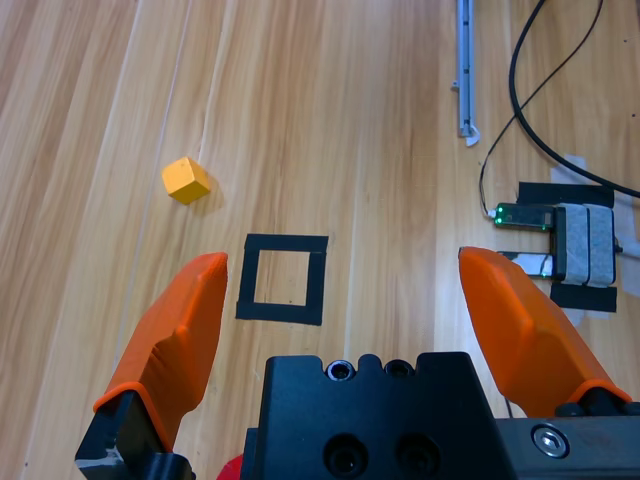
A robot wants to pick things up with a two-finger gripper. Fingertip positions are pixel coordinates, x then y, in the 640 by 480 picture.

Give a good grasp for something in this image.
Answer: [[177, 213], [202, 157]]

